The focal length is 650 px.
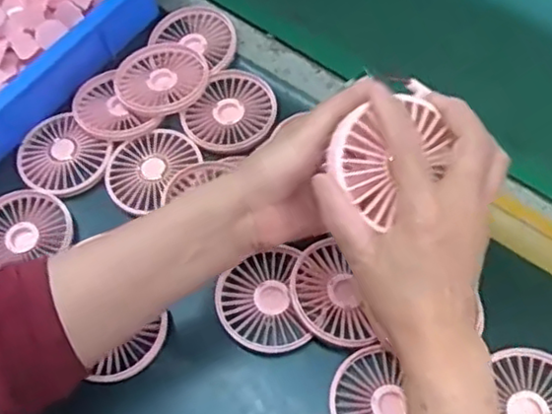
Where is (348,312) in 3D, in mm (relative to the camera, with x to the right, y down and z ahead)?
(57, 83, 512)

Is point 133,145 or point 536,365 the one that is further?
point 133,145

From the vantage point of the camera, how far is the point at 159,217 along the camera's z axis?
16.86 inches

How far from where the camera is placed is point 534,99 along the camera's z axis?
64.3 centimetres

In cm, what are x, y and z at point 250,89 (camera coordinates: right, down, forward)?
(-2.5, -11.5, 63.8)

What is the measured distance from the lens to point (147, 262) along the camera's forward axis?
42.1cm

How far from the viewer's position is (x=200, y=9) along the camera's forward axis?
67.9cm

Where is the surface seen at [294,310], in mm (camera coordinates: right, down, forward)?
(15, 83, 523)

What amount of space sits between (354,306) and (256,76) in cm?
25.0

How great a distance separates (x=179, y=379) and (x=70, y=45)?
0.32 m

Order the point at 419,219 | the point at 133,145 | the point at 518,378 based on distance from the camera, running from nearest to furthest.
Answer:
1. the point at 419,219
2. the point at 518,378
3. the point at 133,145

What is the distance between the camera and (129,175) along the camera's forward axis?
603mm

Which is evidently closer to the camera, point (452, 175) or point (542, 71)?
point (452, 175)

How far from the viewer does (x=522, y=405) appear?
18.59 inches

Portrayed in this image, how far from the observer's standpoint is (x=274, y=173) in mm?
417

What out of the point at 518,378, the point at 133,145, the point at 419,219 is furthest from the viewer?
the point at 133,145

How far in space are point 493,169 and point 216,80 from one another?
32.8cm

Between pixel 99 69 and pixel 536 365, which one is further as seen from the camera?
pixel 99 69

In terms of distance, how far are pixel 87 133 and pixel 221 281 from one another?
20.4 cm

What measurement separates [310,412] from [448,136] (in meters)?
0.23

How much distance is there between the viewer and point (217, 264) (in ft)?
1.44

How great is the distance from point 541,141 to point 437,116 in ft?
0.94

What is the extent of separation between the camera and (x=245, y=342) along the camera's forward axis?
51.3 centimetres
